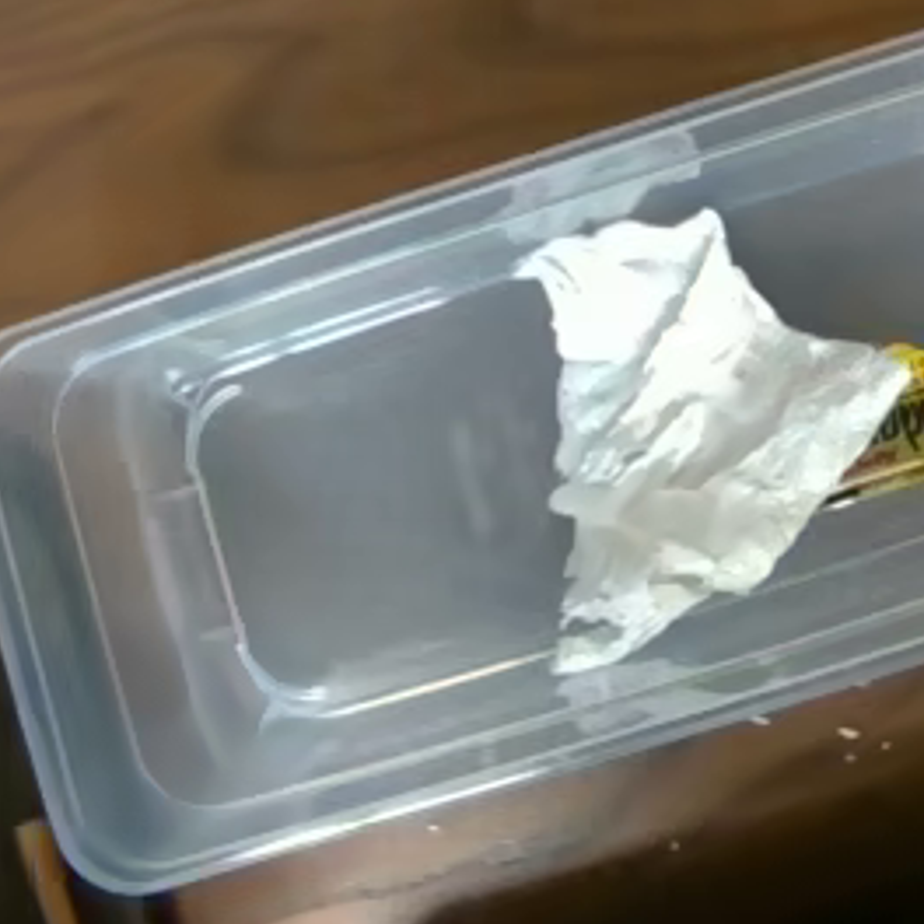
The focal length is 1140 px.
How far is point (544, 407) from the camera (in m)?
0.357
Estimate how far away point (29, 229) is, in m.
0.379
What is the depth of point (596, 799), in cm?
34.9
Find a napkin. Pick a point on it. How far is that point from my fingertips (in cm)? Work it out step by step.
Where the fingertips would meet: pixel (523, 748), depth ≈ 9.5 cm
Napkin: pixel (694, 421), depth ≈ 32.1 cm
Ahead = object depth − fingertip depth = 32.1 − 9.5 = 22.6 cm
Right of the fingertips ≈ 4.8 cm
Down from the fingertips ≈ -0.9 cm
Total distance = √(ahead² + right² + down²) = √(22.6² + 4.8² + (-0.9)²) = 23.1 cm
